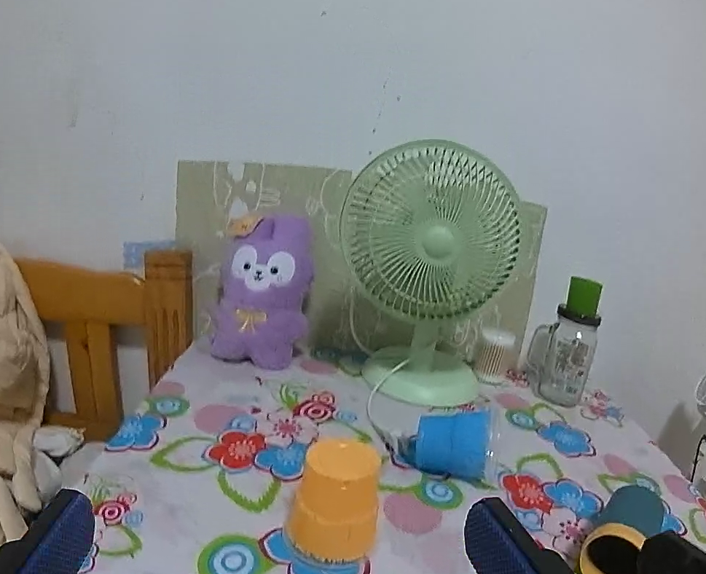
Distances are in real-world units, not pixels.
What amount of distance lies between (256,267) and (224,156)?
194 mm

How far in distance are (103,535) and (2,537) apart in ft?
0.53

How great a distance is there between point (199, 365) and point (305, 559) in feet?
1.23

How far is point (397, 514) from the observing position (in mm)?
348

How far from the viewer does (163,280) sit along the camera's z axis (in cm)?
63.8

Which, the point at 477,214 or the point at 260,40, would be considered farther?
the point at 260,40

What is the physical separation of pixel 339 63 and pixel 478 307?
417mm

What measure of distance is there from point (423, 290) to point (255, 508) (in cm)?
29.6

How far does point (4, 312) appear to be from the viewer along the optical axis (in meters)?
0.55

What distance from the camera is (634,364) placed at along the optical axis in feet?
2.51

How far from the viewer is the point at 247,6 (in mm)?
603

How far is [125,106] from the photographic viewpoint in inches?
24.50

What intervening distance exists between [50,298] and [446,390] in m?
0.65

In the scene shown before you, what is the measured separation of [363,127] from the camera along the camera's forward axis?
0.66m

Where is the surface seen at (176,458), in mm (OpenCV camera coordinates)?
(-166, 161, 379)

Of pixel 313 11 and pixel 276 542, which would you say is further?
pixel 313 11

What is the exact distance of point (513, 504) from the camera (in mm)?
375

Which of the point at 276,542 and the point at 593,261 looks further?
the point at 593,261

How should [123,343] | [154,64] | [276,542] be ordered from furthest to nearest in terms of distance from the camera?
[123,343] → [154,64] → [276,542]

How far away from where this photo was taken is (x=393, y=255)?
498 mm

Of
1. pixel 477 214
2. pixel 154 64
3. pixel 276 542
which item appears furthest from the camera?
pixel 154 64

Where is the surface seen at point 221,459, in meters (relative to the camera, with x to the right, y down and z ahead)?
(-0.123, 0.163, 0.391)

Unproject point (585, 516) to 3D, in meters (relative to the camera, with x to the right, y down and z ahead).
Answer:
(0.243, 0.210, 0.361)
